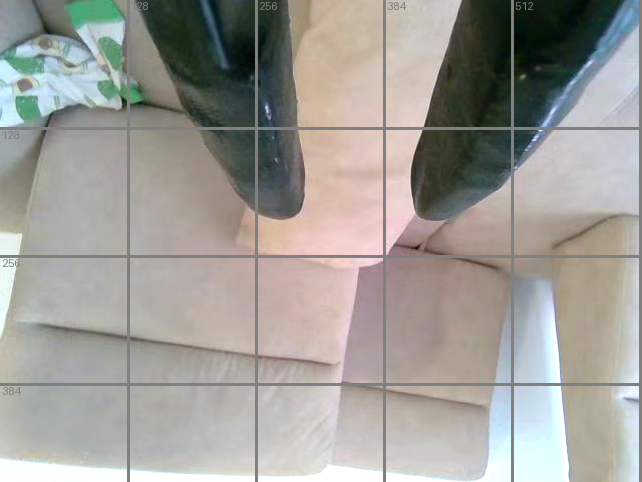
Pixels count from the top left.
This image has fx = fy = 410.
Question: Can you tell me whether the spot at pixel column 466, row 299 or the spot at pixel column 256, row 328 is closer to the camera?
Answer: The spot at pixel column 256, row 328 is nearer.

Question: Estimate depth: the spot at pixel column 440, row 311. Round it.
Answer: The camera is 33 inches from the spot at pixel column 440, row 311.

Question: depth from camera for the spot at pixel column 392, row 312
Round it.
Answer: 33 inches from the camera.

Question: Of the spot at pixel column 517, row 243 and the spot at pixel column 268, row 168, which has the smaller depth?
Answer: The spot at pixel column 268, row 168 is in front.

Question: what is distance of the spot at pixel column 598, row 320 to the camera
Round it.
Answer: The spot at pixel column 598, row 320 sits about 32 inches away.

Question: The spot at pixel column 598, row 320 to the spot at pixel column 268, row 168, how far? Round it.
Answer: My estimate is 37 inches.

